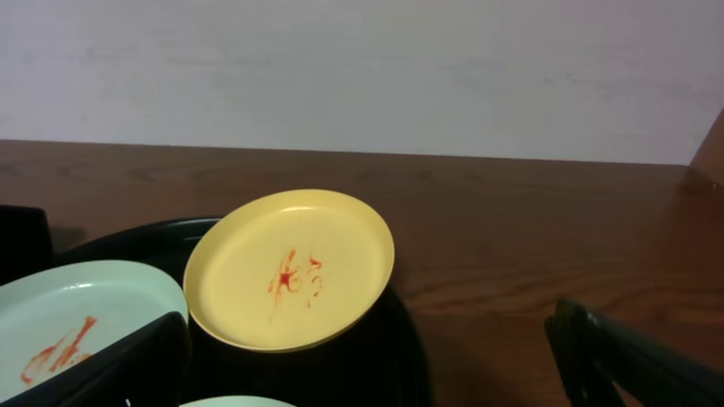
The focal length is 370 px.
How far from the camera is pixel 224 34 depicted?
0.533 m

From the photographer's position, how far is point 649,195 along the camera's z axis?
20.45 inches

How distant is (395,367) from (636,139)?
1.903 ft

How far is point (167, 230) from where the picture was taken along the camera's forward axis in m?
0.378

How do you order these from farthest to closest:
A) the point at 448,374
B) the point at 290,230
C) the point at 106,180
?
1. the point at 106,180
2. the point at 290,230
3. the point at 448,374

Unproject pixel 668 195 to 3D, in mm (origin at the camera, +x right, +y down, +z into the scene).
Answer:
(444, -10, 521)

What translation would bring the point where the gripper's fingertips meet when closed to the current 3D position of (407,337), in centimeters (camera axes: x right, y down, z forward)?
(3.6, 6.4, 17.3)

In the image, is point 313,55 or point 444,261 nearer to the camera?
point 444,261

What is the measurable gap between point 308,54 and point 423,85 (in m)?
0.179

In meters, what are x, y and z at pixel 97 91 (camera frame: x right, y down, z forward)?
(-0.420, -0.179, 0.584)

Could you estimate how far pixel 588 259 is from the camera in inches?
15.20

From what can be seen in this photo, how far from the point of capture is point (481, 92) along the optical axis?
0.560 metres

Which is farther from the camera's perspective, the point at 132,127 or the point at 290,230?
the point at 132,127

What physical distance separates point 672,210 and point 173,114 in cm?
74.6

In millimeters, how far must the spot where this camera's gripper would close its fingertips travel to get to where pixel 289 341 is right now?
195

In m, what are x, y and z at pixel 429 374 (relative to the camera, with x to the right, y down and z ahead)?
(0.047, 0.115, 0.244)

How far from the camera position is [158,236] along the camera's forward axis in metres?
0.374

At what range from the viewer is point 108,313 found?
0.961ft

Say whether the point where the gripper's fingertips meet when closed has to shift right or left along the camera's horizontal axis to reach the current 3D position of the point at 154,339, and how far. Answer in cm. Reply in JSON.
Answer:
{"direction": "left", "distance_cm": 4.5}

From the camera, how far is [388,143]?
60.8 centimetres

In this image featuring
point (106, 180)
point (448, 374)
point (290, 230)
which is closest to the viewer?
point (448, 374)

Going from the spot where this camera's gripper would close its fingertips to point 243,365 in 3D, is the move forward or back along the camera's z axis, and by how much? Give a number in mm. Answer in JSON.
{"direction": "forward", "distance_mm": 166}

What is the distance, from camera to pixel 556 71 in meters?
0.542

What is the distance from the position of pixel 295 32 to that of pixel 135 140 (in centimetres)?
33.8

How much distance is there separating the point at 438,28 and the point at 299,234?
364mm

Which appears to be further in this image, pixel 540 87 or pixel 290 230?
pixel 540 87
